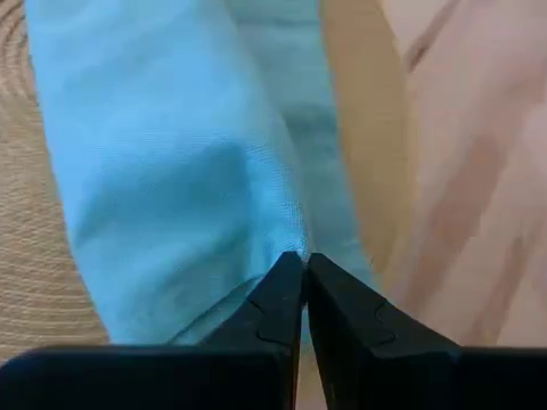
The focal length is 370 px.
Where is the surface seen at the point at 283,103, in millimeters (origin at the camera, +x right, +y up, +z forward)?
(5, 54, 195)

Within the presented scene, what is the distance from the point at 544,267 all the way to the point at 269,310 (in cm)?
24.3

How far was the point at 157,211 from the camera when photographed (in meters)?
0.147

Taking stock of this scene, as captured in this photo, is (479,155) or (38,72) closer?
(38,72)

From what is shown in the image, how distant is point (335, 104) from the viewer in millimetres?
209

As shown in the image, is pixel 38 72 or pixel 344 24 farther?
pixel 344 24

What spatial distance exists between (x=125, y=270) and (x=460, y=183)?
194 mm

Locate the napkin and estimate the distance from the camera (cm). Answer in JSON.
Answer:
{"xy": [162, 171], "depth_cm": 14.5}

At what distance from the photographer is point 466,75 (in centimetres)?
24.6

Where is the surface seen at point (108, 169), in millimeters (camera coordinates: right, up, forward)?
(-66, 14, 147)

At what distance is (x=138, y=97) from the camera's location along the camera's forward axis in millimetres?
156

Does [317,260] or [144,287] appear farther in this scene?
[144,287]

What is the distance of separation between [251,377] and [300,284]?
50mm

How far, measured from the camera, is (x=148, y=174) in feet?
0.478

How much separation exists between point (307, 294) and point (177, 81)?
0.110 meters

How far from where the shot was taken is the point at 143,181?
146 millimetres

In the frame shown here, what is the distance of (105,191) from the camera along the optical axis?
146 mm

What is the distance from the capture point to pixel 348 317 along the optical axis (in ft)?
0.223
